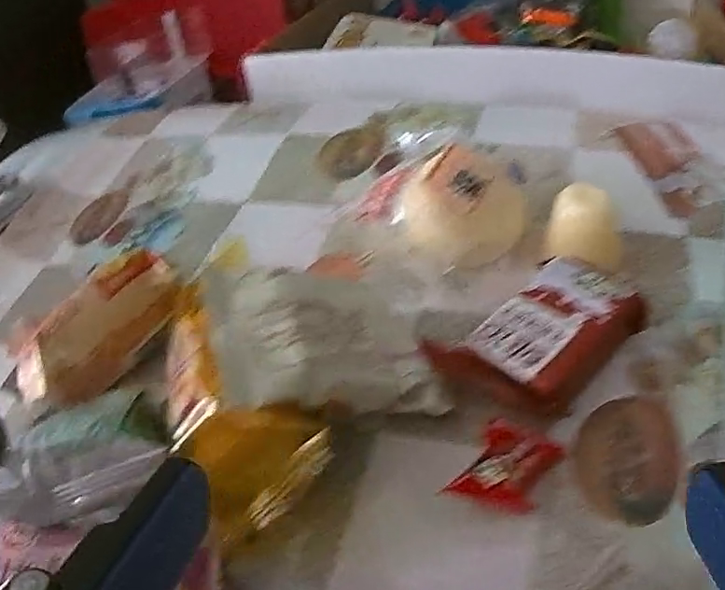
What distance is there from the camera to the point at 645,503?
0.531ft

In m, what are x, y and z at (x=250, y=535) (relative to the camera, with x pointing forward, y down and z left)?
(0.163, 0.073, 0.036)

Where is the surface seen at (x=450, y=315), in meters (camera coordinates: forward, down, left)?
(0.242, 0.009, -0.037)

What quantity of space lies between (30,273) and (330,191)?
0.662 feet

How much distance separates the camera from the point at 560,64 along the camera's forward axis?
0.362 meters

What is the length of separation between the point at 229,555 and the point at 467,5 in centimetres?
59.4

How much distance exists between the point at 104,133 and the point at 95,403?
318 mm

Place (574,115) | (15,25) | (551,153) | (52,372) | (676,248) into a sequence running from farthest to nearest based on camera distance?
(15,25) → (574,115) → (551,153) → (676,248) → (52,372)

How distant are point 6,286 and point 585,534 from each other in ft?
1.155

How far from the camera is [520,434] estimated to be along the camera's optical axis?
7.28 inches

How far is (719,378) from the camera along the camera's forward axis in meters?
0.191

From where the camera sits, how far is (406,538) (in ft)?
0.563

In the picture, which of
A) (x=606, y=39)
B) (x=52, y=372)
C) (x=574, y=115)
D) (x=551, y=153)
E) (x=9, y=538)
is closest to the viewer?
(x=9, y=538)

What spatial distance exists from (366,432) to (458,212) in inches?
3.90

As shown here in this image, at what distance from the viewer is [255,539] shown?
0.164 meters

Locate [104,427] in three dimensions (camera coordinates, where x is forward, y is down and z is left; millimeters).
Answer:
(165, 41, 83)

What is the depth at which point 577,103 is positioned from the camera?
0.370 metres

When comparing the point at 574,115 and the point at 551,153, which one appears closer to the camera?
the point at 551,153

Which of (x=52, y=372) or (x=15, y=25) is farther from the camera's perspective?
(x=15, y=25)

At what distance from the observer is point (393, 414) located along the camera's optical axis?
20.8cm

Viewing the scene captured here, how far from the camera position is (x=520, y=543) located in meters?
0.162

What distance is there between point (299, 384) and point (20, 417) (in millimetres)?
166

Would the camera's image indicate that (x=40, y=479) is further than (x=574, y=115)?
No
